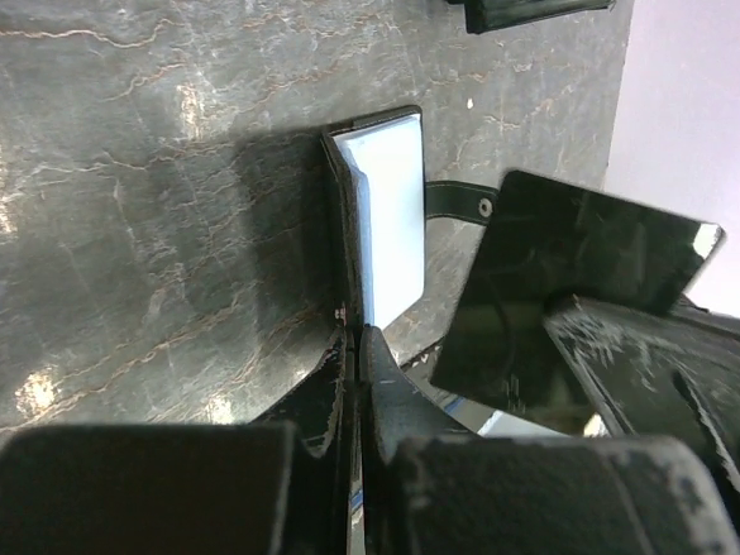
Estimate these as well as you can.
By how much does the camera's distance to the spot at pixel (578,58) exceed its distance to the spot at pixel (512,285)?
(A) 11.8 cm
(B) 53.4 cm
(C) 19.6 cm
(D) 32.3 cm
(D) 32.3 cm
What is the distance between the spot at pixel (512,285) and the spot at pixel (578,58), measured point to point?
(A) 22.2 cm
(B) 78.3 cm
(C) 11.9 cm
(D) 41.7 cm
(D) 41.7 cm
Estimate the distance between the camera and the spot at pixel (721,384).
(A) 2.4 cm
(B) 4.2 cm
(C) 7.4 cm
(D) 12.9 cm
(D) 12.9 cm
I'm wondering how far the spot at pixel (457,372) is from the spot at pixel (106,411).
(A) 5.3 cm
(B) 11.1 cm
(B) 11.1 cm
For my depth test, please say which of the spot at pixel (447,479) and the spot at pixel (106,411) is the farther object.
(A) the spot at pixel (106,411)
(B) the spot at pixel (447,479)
(A) the spot at pixel (106,411)
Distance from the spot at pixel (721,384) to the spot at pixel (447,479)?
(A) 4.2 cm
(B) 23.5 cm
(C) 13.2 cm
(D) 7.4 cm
(C) 13.2 cm
